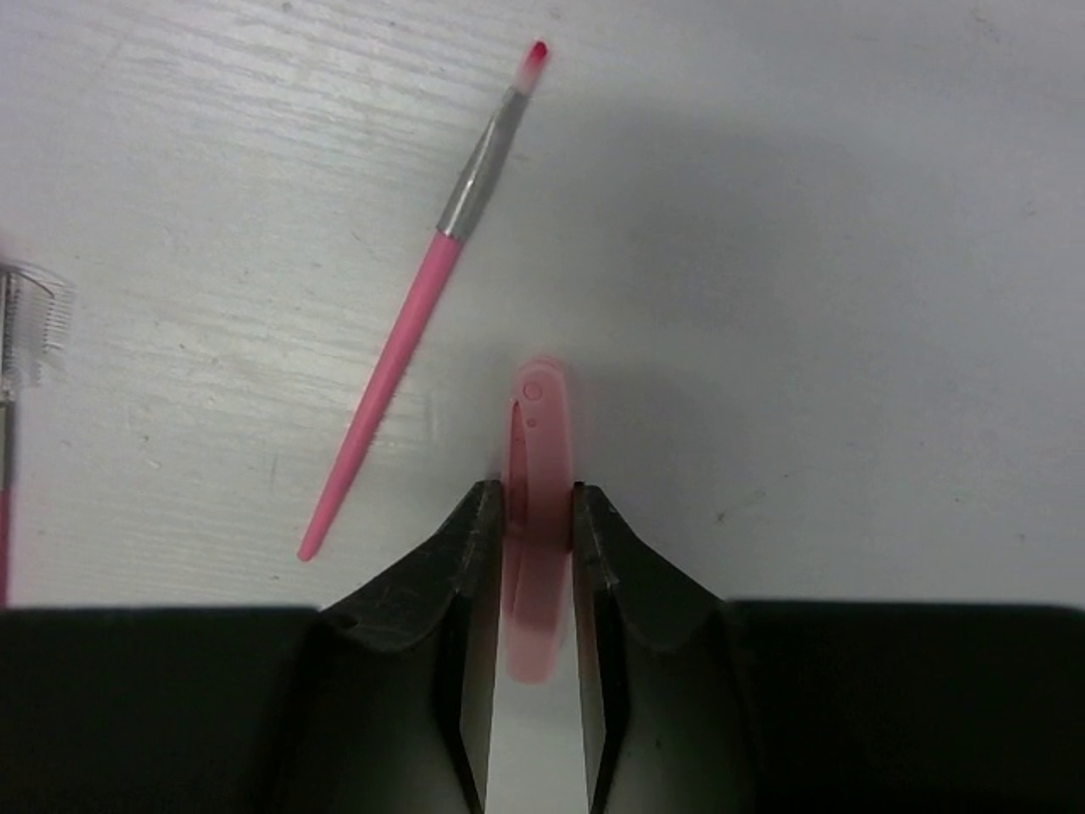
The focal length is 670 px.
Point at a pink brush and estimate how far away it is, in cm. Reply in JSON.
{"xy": [422, 299], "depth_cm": 13.4}
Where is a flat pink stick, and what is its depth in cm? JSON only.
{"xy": [539, 414], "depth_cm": 14.1}
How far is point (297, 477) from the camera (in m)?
0.148
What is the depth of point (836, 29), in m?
0.123
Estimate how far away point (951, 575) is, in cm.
16.4
